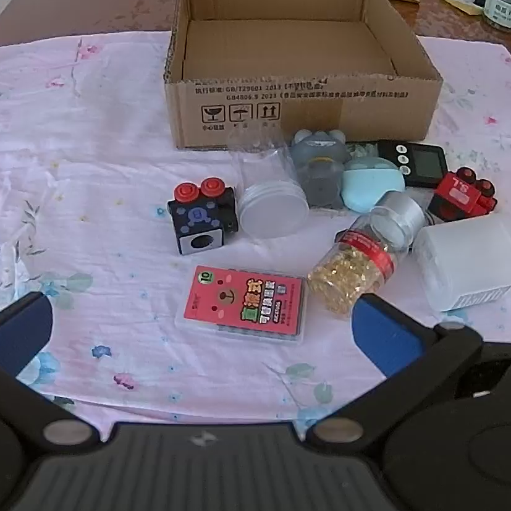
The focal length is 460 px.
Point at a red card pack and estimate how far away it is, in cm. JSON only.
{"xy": [254, 303], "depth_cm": 30.9}
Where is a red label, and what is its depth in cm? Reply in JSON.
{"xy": [361, 242], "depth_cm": 29.1}
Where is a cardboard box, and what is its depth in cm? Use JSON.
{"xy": [292, 52], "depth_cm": 51.8}
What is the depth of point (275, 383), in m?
0.278
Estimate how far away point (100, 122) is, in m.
0.461
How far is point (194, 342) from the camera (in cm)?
30.1
